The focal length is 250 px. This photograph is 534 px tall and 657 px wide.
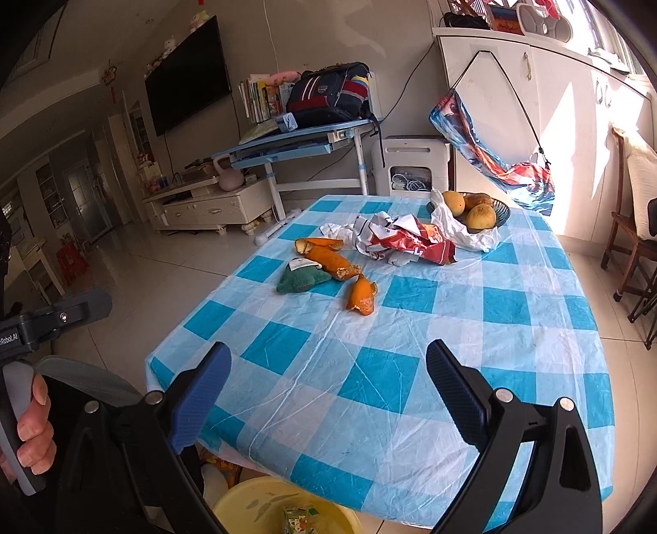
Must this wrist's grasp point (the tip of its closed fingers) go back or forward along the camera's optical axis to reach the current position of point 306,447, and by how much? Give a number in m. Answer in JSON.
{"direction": "forward", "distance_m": 0.022}

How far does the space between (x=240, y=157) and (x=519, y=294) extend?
1308 millimetres

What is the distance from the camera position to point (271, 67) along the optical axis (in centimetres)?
113.8

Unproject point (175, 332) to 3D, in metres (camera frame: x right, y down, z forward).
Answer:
(-0.196, 0.073, 0.274)

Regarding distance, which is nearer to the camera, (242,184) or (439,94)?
(439,94)

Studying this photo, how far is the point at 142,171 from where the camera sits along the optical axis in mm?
2124

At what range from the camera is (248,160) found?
1105mm

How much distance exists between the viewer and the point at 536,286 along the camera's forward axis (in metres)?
0.223

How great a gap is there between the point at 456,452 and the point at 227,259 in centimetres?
144.0

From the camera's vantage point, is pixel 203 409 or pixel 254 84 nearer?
pixel 203 409

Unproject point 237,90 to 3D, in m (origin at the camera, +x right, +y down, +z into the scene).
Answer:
(-0.627, -1.274, 1.321)

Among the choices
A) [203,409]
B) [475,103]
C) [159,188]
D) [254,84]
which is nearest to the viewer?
[203,409]

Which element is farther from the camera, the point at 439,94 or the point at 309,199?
the point at 309,199

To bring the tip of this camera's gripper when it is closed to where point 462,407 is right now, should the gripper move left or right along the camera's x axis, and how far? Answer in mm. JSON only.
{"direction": "right", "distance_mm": 46}

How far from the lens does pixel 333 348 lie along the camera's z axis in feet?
0.749

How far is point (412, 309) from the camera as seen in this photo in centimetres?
24.8

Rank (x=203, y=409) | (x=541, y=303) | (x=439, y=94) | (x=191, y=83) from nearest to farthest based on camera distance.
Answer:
1. (x=203, y=409)
2. (x=541, y=303)
3. (x=439, y=94)
4. (x=191, y=83)

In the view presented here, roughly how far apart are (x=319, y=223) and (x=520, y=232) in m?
0.356

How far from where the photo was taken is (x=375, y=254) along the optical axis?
12.86 inches

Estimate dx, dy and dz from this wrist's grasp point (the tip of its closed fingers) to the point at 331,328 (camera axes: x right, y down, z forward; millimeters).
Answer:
(1, 16, 120)

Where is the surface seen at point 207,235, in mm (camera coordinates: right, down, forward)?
(-934, -307, 1777)

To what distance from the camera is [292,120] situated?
88.2 cm

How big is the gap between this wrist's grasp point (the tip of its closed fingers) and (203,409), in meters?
0.073

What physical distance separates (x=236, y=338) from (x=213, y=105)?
1978mm

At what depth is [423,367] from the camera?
0.191 metres

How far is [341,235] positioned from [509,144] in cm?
91.8

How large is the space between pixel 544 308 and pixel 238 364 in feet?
1.065
